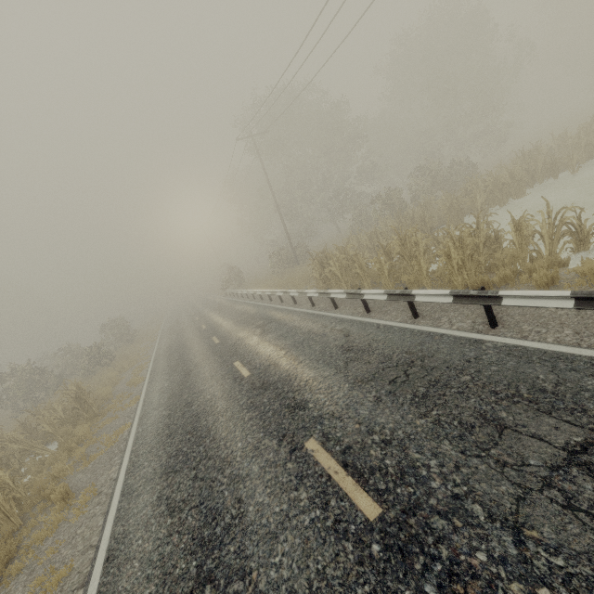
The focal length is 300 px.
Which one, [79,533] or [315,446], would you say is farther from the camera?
[79,533]

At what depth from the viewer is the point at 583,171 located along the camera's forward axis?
14898 mm

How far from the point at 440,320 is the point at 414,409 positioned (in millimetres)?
3261

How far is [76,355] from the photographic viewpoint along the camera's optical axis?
94.3 ft

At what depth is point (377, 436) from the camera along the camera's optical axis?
4.30 m

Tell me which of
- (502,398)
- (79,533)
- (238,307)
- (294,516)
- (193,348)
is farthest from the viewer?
(238,307)

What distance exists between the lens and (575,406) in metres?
3.43

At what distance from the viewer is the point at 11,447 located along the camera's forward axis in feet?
38.7

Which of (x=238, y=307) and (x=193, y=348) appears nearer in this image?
(x=193, y=348)

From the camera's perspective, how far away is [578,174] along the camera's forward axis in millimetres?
14859

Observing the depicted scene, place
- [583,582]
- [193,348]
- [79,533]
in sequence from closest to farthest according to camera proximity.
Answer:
[583,582]
[79,533]
[193,348]

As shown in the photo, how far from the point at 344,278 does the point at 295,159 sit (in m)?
24.6

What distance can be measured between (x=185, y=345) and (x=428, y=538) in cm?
1620

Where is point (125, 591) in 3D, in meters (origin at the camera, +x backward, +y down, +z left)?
(-3.95, 3.92, 2.28)

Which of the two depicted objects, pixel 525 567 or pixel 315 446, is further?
pixel 315 446

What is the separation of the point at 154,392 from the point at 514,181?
19.2 m

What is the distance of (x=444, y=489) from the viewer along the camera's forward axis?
3195mm

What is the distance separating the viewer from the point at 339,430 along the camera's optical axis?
4.78 meters
